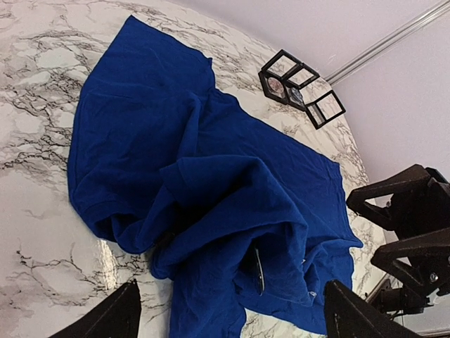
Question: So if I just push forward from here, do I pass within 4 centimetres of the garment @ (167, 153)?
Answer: No

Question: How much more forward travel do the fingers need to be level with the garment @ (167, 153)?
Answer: Roughly 7.8 inches

